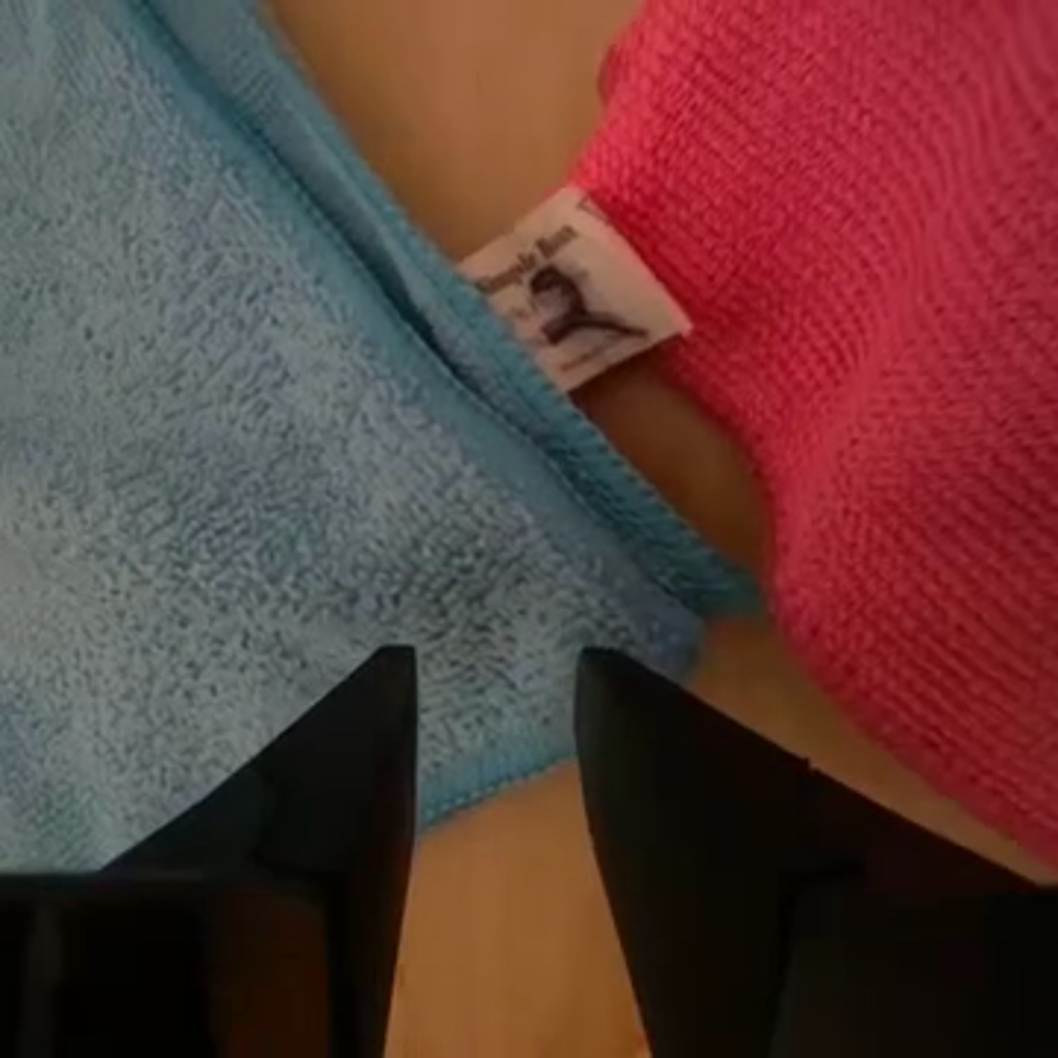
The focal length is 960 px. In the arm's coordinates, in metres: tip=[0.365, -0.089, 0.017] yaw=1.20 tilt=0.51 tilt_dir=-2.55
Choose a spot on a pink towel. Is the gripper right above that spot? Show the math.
Pink towel: pixel (1035, 383)
Going straight down, the gripper lands at: (563, 671)
Offset right in the image ≈ 0.050 m
Offset up in the image ≈ 0.034 m
Image right, in the arm's axes = (cos(yaw), sin(yaw)) = (cos(1.20), sin(1.20)) = (0.362, 0.932)
Image up, in the arm's axes = (-sin(yaw), cos(yaw)) = (-0.932, 0.362)
Move = offset right × image right + offset up × image up = 0.050 × (0.362, 0.932) + 0.034 × (-0.932, 0.362) = (-0.014, 0.059) m
Goal = tip + move = (0.365, -0.089) + (-0.014, 0.059) = (0.351, -0.030) m
Distance to move = √((-0.014)² + 0.059²) = 0.061 m
Lined up (within 0.02 m)? 0.061 ≥ 0.02, so no
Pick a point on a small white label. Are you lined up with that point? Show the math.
Small white label: pixel (574, 289)
Going straight down, the gripper lands at: (563, 671)
Offset right in the image ≈ 0.003 m
Offset up in the image ≈ 0.050 m
Image right, in the arm's axes = (cos(yaw), sin(yaw)) = (cos(1.20), sin(1.20)) = (0.362, 0.932)
Image up, in the arm's axes = (-sin(yaw), cos(yaw)) = (-0.932, 0.362)
Move = offset right × image right + offset up × image up = 0.003 × (0.362, 0.932) + 0.050 × (-0.932, 0.362) = (-0.046, 0.021) m
Goal = tip + move = (0.365, -0.089) + (-0.046, 0.021) = (0.319, -0.068) m
Distance to move = √((-0.046)² + 0.021²) = 0.051 m
Lined up (within 0.02 m)? 0.051 ≥ 0.02, so no
